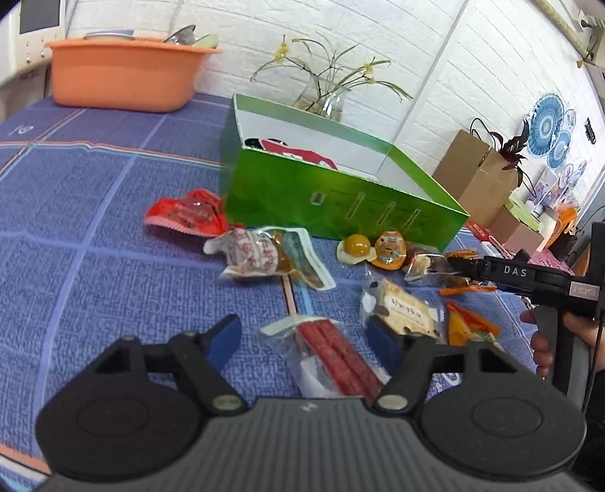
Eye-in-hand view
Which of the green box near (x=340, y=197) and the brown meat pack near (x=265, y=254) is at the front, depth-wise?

The brown meat pack is closer to the camera.

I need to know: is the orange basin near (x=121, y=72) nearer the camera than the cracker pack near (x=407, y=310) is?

No

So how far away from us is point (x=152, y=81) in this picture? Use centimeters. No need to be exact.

Around 31 centimeters.

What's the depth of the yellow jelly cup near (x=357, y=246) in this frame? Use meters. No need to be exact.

0.25 meters.

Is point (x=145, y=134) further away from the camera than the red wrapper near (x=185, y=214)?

Yes

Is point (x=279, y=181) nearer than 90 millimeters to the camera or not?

No

